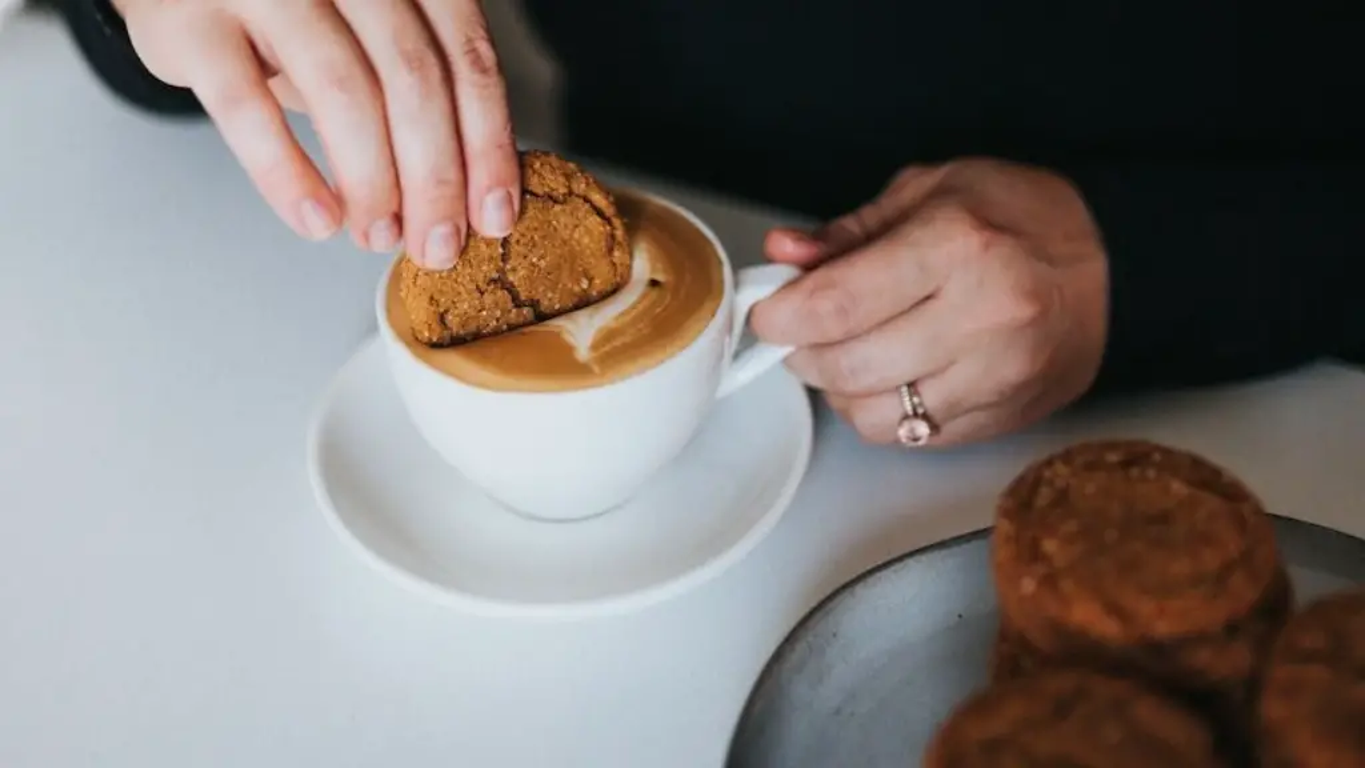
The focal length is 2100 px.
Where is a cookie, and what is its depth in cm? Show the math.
Position in the image: (1143, 574)
Edges: (1004, 495), (1271, 643)
Size in the image = sqrt((1271 - 1004)**2 + (643 - 495)**2) = 305 px
Actual size ~ 7.4 cm
Distance from the camera = focal length * actual size / size in the image = 2100 * 7.4 / 305 = 51.0 cm
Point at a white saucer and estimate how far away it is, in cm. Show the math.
Position in the image: (551, 555)
Edges: (317, 498), (784, 506)
Size in the image = sqrt((784 - 317)**2 + (506 - 498)**2) = 467 px
Actual size ~ 14.2 cm
Distance from the camera = focal length * actual size / size in the image = 2100 * 14.2 / 467 = 63.9 cm
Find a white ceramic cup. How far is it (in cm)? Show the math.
Position in the image: (588, 420)
Edges: (441, 452), (789, 350)
Size in the image = sqrt((789 - 441)**2 + (452 - 350)**2) = 363 px
Actual size ~ 10.4 cm
Distance from the camera = focal length * actual size / size in the image = 2100 * 10.4 / 363 = 60.2 cm
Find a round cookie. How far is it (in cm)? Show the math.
Position in the image: (1073, 728)
Edges: (940, 728), (1207, 728)
Size in the image = 1207 - 940 = 267 px
Actual size ~ 6.1 cm
Distance from the camera = focal length * actual size / size in the image = 2100 * 6.1 / 267 = 48.0 cm
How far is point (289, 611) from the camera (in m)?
0.61
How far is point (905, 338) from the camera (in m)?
0.65
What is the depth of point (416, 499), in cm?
64.9
